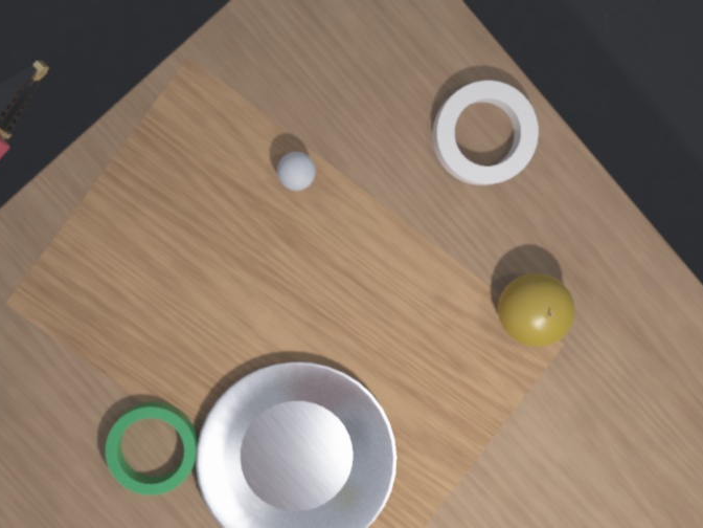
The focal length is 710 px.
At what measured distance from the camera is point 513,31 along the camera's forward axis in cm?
149.4

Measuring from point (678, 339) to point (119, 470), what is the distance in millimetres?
670

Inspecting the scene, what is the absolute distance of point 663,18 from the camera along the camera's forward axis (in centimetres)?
152.5

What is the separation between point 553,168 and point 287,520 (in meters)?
0.515

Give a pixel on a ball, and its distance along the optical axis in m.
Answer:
(296, 171), 0.765 m

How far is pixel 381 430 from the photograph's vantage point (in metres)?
0.817

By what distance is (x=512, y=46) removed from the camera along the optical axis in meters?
1.496

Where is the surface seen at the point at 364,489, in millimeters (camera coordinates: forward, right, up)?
(825, 15, -263)

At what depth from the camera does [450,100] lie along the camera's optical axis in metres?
0.797

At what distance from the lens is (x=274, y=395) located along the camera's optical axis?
81.2 cm

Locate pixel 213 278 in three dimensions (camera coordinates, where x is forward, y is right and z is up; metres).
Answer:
(0.805, -0.159, -0.016)

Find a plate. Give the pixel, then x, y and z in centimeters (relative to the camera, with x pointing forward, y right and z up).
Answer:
(295,452), at (82.3, -6.6, -22.0)

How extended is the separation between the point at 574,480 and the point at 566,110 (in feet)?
2.929

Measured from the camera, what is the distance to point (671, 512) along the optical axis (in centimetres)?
87.7

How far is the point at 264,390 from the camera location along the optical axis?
2.646ft

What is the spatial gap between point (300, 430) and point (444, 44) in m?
0.474
